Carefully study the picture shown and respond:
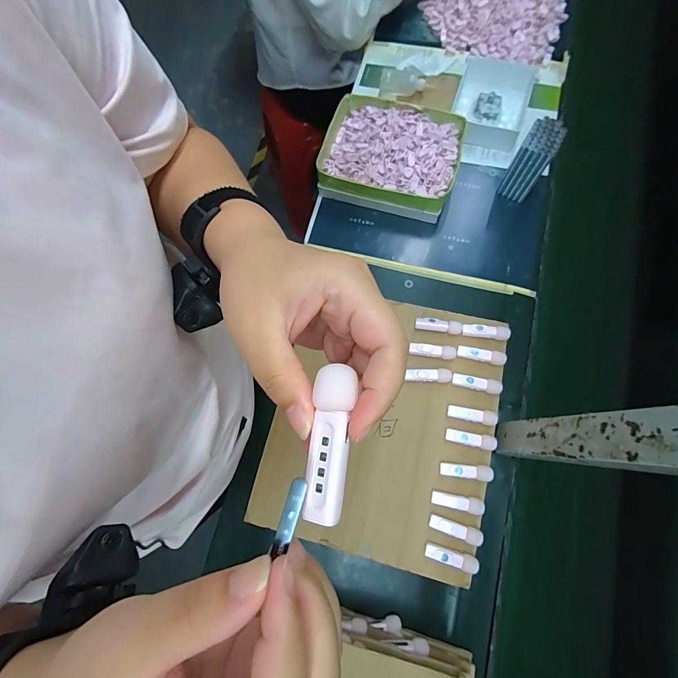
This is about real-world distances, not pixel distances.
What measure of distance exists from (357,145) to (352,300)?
593 mm

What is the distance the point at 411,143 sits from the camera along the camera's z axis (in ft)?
2.018

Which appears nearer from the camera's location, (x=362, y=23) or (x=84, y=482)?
(x=84, y=482)

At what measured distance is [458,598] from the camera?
19.33 inches

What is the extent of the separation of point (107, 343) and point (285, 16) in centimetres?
93.5

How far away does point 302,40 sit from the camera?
0.833m

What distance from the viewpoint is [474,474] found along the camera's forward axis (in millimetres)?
458

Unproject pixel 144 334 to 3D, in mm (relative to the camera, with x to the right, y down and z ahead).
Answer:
(-117, -3, 217)

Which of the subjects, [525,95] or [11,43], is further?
[525,95]

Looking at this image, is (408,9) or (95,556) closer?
(95,556)

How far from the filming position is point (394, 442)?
0.492 metres

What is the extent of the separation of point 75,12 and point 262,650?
291 millimetres

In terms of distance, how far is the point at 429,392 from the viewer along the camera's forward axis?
50.3 centimetres

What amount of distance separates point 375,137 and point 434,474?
557 millimetres

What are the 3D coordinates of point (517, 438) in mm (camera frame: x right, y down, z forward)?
(217, 121, 440)

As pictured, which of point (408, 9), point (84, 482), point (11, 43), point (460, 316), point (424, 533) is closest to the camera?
point (11, 43)

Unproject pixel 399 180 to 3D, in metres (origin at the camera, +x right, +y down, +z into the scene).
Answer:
(0.103, -0.270, 0.616)

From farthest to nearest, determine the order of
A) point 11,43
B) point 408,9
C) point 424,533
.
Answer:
point 408,9, point 424,533, point 11,43

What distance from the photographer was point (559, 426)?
36.0 cm

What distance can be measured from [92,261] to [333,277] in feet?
0.420

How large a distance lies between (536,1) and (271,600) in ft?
3.351

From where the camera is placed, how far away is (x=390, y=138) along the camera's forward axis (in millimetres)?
619

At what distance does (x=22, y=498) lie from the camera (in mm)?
172
